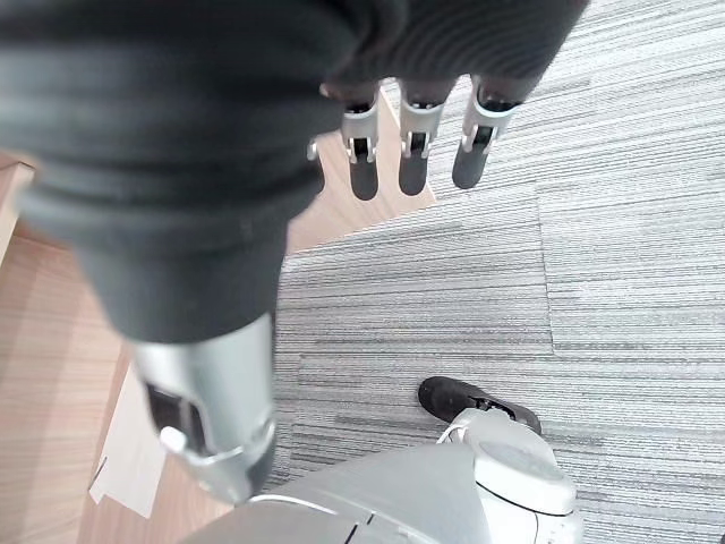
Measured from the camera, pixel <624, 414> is 46.6 centimeters away.
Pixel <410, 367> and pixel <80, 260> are 56.0 centimeters apart.
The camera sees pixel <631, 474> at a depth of 44.8 centimeters.
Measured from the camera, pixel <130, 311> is 6.2 centimeters away.
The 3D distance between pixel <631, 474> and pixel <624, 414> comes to 7.2 centimeters.
